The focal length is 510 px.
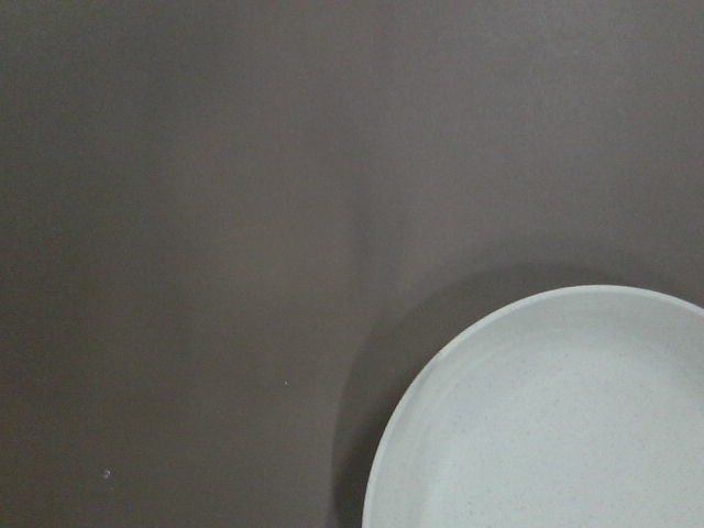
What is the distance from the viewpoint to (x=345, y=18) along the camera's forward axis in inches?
9.65

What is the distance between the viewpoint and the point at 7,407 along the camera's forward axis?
0.219 meters

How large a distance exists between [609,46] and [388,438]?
0.215 meters

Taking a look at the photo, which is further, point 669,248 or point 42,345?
point 669,248

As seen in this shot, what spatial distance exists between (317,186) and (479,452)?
0.139 meters

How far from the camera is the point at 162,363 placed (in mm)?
225

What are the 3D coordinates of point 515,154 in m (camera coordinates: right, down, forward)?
(0.077, -0.054, 0.244)

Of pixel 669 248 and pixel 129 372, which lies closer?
pixel 129 372

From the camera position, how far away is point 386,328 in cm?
23.2

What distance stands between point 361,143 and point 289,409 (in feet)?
0.413

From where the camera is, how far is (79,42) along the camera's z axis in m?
0.236

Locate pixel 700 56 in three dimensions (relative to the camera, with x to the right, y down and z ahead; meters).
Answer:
(0.174, -0.106, 0.255)

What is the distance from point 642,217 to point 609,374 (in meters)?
0.077

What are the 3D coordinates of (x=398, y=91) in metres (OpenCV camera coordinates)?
(0.022, -0.083, 0.243)

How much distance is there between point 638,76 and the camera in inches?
9.90

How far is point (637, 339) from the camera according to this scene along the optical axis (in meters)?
0.227

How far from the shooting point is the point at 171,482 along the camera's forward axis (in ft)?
0.722

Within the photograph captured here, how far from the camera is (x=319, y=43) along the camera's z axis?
0.243 meters

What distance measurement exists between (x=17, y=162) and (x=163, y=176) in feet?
0.215

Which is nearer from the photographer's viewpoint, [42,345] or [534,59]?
[42,345]

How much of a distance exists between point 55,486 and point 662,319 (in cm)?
27.0
